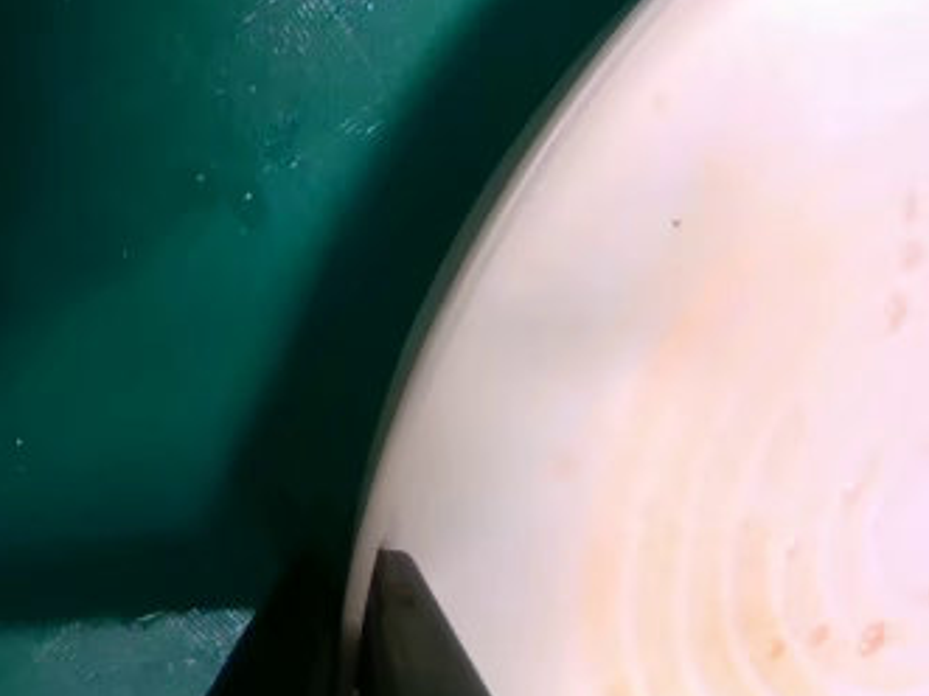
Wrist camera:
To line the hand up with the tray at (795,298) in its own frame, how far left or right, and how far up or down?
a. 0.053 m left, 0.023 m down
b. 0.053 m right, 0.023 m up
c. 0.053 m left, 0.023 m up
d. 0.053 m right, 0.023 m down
b.
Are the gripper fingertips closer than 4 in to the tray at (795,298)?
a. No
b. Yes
b.
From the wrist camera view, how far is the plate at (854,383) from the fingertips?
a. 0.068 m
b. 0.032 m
a.
